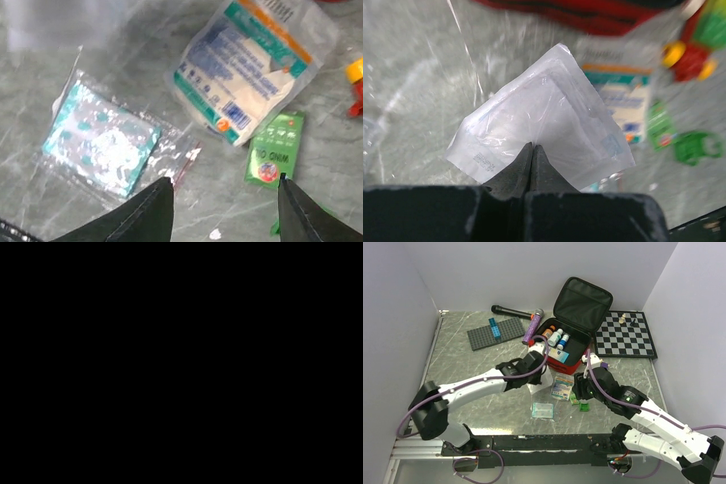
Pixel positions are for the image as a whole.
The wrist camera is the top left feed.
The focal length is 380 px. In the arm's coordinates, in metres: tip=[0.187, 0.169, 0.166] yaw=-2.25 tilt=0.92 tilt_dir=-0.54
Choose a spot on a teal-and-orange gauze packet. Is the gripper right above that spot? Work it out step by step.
Teal-and-orange gauze packet: pixel (245, 63)
Spot straight below the gripper: (266, 169)
Error right in the picture ≈ -0.016 m
Error up in the picture ≈ 0.080 m
Picture right, in the arm's axes = (cos(yaw), sin(yaw)) = (cos(-2.25), sin(-2.25)) = (-0.628, -0.778)
Picture up, in the arm's axes = (-sin(yaw), cos(yaw)) = (0.778, -0.628)
Move = error right * picture right + error up * picture up = -0.016 * (-0.628, -0.778) + 0.080 * (0.778, -0.628) = (0.072, -0.038) m
Goal = tip + move = (0.187, 0.169) + (0.072, -0.038) = (0.259, 0.131) m
Length of the move = sqrt(0.072^2 + (-0.038)^2) = 0.081 m
Lined up (within 0.02 m)? 0.081 >= 0.02, so no
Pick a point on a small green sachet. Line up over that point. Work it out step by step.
Small green sachet: pixel (273, 148)
Spot straight below the gripper: (266, 169)
Error right in the picture ≈ 0.006 m
Error up in the picture ≈ 0.016 m
Picture right, in the arm's axes = (cos(yaw), sin(yaw)) = (cos(-2.25), sin(-2.25)) = (-0.628, -0.778)
Picture up, in the arm's axes = (-sin(yaw), cos(yaw)) = (0.778, -0.628)
Move = error right * picture right + error up * picture up = 0.006 * (-0.628, -0.778) + 0.016 * (0.778, -0.628) = (0.009, -0.015) m
Goal = tip + move = (0.187, 0.169) + (0.009, -0.015) = (0.196, 0.154) m
Length of the move = sqrt(0.009^2 + (-0.015)^2) = 0.017 m
Already lined up (within 0.02 m)? 0.017 < 0.02, so yes
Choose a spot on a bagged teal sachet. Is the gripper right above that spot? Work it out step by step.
Bagged teal sachet: pixel (101, 146)
Spot straight below the gripper: (266, 169)
Error right in the picture ≈ -0.140 m
Error up in the picture ≈ 0.018 m
Picture right, in the arm's axes = (cos(yaw), sin(yaw)) = (cos(-2.25), sin(-2.25)) = (-0.628, -0.778)
Picture up, in the arm's axes = (-sin(yaw), cos(yaw)) = (0.778, -0.628)
Move = error right * picture right + error up * picture up = -0.140 * (-0.628, -0.778) + 0.018 * (0.778, -0.628) = (0.102, 0.098) m
Goal = tip + move = (0.187, 0.169) + (0.102, 0.098) = (0.289, 0.267) m
Length of the move = sqrt(0.102^2 + 0.098^2) = 0.141 m
Lined up (within 0.02 m)? 0.141 >= 0.02, so no
